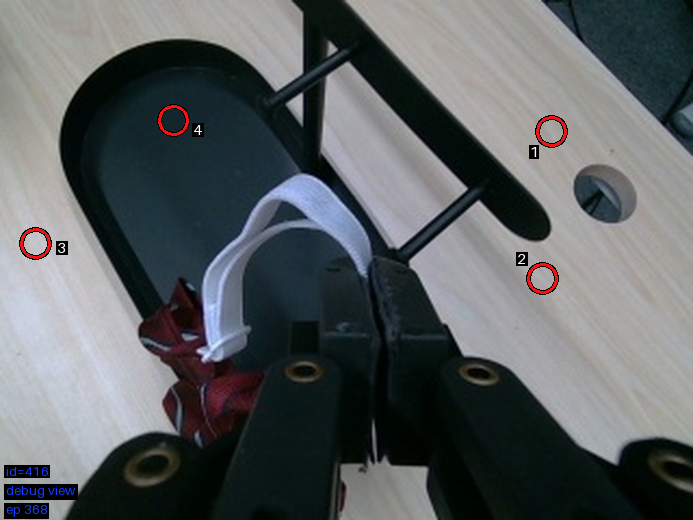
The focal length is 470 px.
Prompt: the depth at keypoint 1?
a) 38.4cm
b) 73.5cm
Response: a

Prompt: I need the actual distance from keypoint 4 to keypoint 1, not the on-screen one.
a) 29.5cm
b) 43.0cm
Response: a

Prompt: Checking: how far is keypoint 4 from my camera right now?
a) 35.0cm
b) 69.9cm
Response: a

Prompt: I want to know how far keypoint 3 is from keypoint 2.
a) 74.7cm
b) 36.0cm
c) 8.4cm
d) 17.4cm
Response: b

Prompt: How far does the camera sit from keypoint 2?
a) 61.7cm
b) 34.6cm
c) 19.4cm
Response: b

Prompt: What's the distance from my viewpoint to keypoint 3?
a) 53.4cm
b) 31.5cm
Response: b

